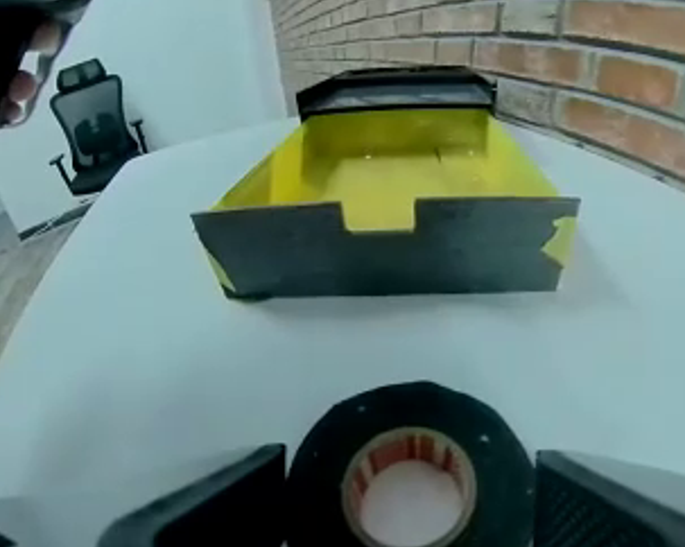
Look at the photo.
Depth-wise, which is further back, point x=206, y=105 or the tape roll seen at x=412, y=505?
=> point x=206, y=105
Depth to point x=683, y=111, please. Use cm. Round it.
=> 21
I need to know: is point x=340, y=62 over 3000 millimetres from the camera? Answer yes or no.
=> no
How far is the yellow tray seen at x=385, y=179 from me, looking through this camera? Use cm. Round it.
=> 31
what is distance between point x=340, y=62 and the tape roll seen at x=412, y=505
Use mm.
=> 1316
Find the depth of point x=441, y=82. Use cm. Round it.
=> 40
